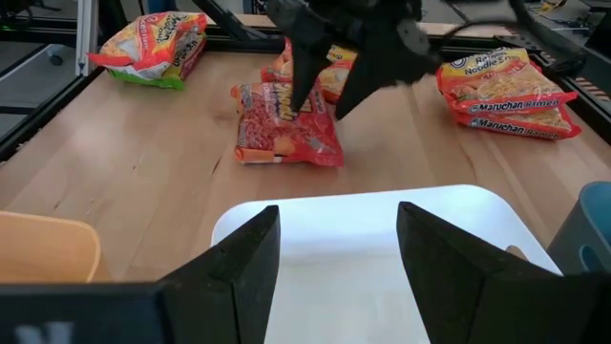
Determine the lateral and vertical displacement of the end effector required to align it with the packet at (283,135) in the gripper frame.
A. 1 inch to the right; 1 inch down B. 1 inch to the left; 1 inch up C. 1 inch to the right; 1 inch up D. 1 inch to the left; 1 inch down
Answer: D
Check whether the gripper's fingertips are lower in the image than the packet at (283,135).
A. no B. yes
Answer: B
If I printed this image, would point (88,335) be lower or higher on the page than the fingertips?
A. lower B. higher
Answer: A
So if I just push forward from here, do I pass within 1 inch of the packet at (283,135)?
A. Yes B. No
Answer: B
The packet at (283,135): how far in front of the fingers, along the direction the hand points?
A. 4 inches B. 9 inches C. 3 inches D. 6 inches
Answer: B
